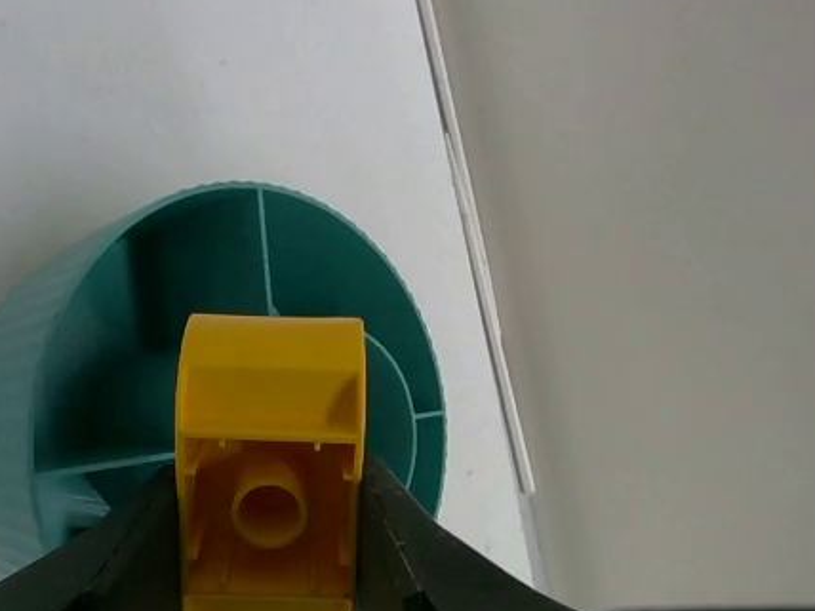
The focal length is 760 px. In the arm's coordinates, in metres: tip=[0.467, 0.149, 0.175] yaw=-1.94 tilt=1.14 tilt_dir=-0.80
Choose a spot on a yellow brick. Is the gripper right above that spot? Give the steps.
Yellow brick: at (269, 419)
Where the gripper would land: (272, 479)
Offset right in the picture: about -0.014 m
Offset up in the picture: about 0.012 m
Picture right, in the arm's axes = (cos(yaw), sin(yaw)) = (cos(-1.94), sin(-1.94)) = (-0.361, -0.933)
Picture up, in the arm's axes = (-sin(yaw), cos(yaw)) = (0.933, -0.361)
Move = offset right * picture right + offset up * picture up = -0.014 * (-0.361, -0.933) + 0.012 * (0.933, -0.361) = (0.016, 0.009) m
Goal = tip + move = (0.467, 0.149) + (0.016, 0.009) = (0.483, 0.158) m
Length of the move = sqrt(0.016^2 + 0.009^2) = 0.018 m
Lined up (within 0.02 m)? 0.018 < 0.02, so yes
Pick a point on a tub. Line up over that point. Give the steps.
Tub: at (25, 419)
Where the gripper would land: (272, 479)
Offset right in the picture: about -0.029 m
Offset up in the picture: about 0.014 m
Picture right, in the arm's axes = (cos(yaw), sin(yaw)) = (cos(-1.94), sin(-1.94)) = (-0.361, -0.933)
Picture up, in the arm's axes = (-sin(yaw), cos(yaw)) = (0.933, -0.361)
Move = offset right * picture right + offset up * picture up = -0.029 * (-0.361, -0.933) + 0.014 * (0.933, -0.361) = (0.024, 0.022) m
Goal = tip + move = (0.467, 0.149) + (0.024, 0.022) = (0.491, 0.171) m
Length of the move = sqrt(0.024^2 + 0.022^2) = 0.033 m
Lined up before the move (within 0.02 m)? 0.033 >= 0.02, so no
